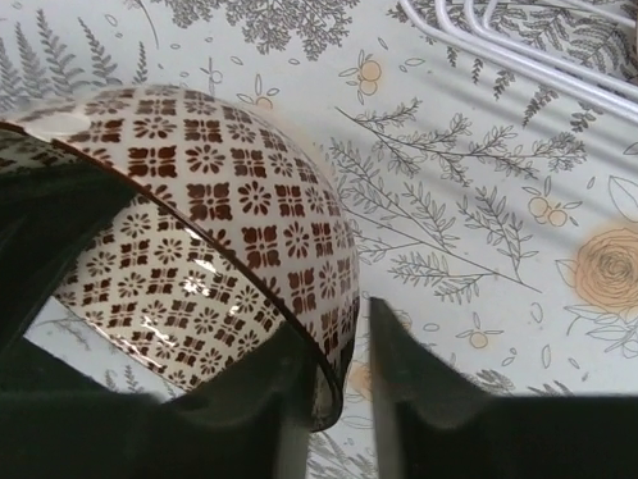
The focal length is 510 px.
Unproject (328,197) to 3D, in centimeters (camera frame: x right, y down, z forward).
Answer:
(0.3, -1.1, 12.9)

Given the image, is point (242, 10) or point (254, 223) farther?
point (242, 10)

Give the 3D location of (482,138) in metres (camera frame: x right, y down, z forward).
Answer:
(0.078, -0.048, 0.237)

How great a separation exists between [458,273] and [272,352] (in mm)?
176

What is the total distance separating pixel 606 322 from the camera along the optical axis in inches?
9.34

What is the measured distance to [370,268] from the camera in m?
0.273

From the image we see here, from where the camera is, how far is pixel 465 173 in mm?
244

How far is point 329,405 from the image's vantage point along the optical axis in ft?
0.421

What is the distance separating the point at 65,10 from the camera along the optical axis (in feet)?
0.980

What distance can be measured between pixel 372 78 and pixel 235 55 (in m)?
0.076

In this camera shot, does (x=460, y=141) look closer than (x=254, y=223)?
No

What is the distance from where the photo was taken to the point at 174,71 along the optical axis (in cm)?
28.4

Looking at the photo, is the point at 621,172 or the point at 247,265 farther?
the point at 621,172

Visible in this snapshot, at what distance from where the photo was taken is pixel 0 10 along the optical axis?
12.38 inches

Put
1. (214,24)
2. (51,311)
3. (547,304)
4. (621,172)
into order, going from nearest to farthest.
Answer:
(621,172)
(547,304)
(214,24)
(51,311)

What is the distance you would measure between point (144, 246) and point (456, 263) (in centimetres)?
15.3

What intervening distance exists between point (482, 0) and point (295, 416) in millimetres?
212

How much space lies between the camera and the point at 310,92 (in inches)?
10.27

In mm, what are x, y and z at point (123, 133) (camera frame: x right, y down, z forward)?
(-38, -20, 99)

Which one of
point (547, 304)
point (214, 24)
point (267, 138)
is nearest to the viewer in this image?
point (267, 138)

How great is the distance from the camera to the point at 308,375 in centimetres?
10.0

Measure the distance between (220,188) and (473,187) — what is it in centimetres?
17.4

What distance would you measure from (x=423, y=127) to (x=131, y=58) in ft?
0.562
